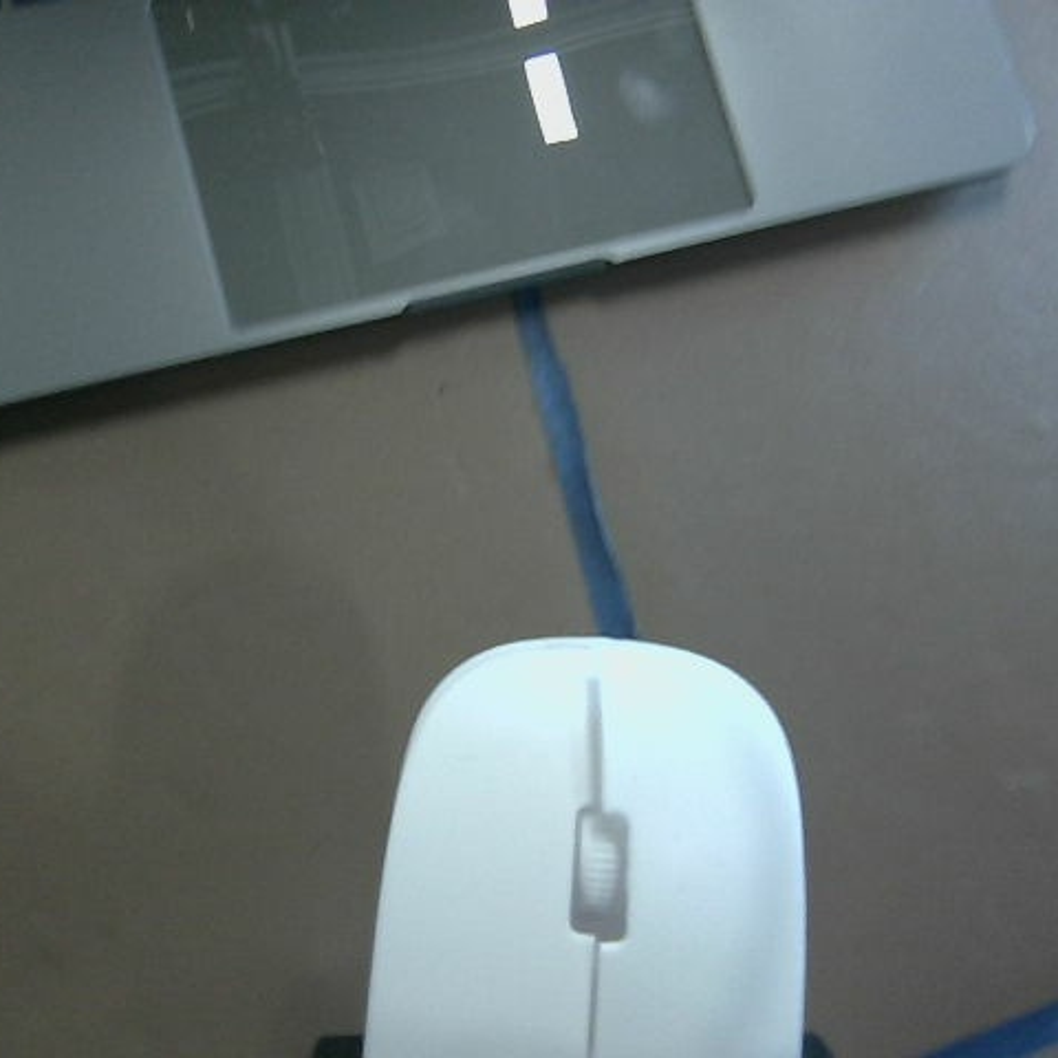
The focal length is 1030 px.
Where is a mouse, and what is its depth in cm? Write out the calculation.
Pixel: (591, 893)
Edge pixels: (386, 847), (801, 847)
Span in pixels = 801 − 386 = 415 px
Physical span ≈ 5.0 cm
Distance = focal length × physical span ÷ span in pixels = 1030 × 5.0 ÷ 415 = 12.4 cm
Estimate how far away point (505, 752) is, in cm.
12.5
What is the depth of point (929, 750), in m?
0.26
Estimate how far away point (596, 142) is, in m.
0.27
